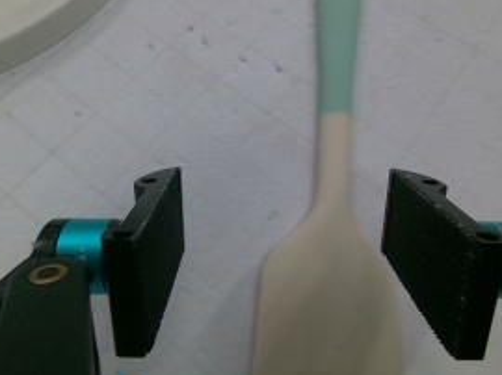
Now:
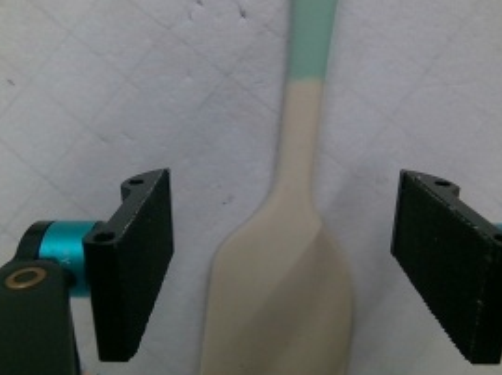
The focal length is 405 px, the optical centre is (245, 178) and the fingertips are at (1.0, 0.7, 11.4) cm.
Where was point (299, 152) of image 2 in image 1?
[335, 172]
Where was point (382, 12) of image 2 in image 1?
[390, 70]
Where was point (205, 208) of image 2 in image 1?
[252, 222]
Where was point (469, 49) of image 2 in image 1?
[462, 99]
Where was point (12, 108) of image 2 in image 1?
[76, 135]
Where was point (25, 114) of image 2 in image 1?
[88, 139]
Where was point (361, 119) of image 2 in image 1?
[383, 149]
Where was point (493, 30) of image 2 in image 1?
[478, 86]
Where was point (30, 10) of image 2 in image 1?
[101, 61]
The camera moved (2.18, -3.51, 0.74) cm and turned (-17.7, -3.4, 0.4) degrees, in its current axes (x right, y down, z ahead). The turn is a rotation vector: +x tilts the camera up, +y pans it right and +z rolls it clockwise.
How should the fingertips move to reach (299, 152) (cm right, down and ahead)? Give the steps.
Same point in image 1: (335, 172)
Lens distortion: small
With the camera's turn undone = (335, 172) rotated by (17.7, 3.4, -0.4) degrees = (366, 40)
Parallax in y = 40 − 152 = -112 px
Pixels from centre = 40 − 178 = -138 px
Depth = (focal length × move down − pixels from centre × move ahead) ÷ parallax = (405 × (-3.51) − (-138) × 0.74) ÷ (-112) = (-1421.55 − (-102.12)) ÷ (-112) = -1319.43 ÷ (-112) = 11.8 cm
Right of the camera = (x − centre x) × depth ÷ focal length = (299 − 245) × 11.8 ÷ 405 = 1.6 cm
Down from the camera = (y − centre y) × depth ÷ focal length = (152 − 178) × 11.8 ÷ 405 = -0.8 cm
Offset = (right, down, depth) − fingertips = (1.6, -0.8, 11.8) − (1.0, 0.7, 11.4) = (0.6, -1.5, 0.4) cm
Would closing now pinch that exact spot? maybe
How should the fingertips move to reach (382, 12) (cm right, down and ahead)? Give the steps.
Same point in image 1: (390, 70)
Lens distortion: small
With the camera's turn undone = (390, 70) rotated by (17.7, 3.4, -0.4) degrees = (441, -88)
Parallax in y = -88 − 12 = -100 px
Pixels from centre = -88 − 178 = -266 px
Depth = (focal length × move down − pixels from centre × move ahead) ÷ parallax = (405 × (-3.51) − (-266) × 0.74) ÷ (-100) = (-1421.55 − (-196.84)) ÷ (-100) = -1224.71 ÷ (-100) = 12.2 cm
Right of the camera = (x − centre x) × depth ÷ focal length = (382 − 245) × 12.2 ÷ 405 = 4.1 cm
Down from the camera = (y − centre y) × depth ÷ focal length = (12 − 178) × 12.2 ÷ 405 = -5.0 cm
Offset = (right, down, depth) − fingertips = (4.1, -5.0, 12.2) − (1.0, 0.7, 11.4) = (3.1, -5.7, 0.8) cm
Would closing now pinch that exact spot? no
